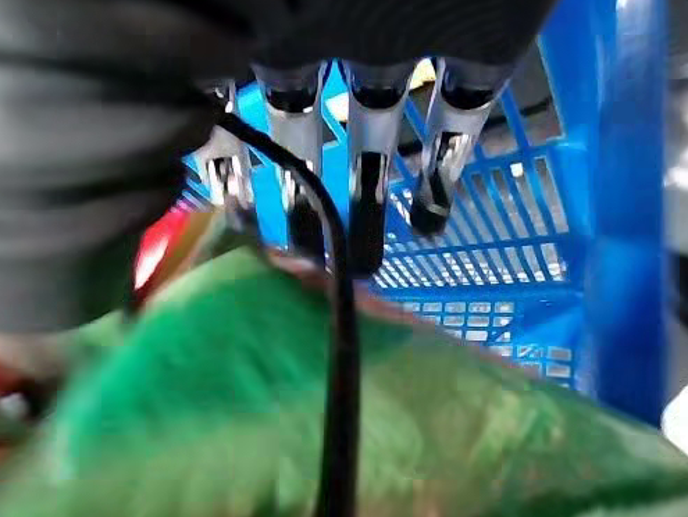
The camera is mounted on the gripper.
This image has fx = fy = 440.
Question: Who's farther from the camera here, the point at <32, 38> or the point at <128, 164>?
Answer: the point at <128, 164>

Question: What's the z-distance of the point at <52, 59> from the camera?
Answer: 63 mm

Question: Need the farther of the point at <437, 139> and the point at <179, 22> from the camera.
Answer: the point at <437, 139>

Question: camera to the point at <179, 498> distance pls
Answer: 81 mm

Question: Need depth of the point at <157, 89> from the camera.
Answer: 75 mm

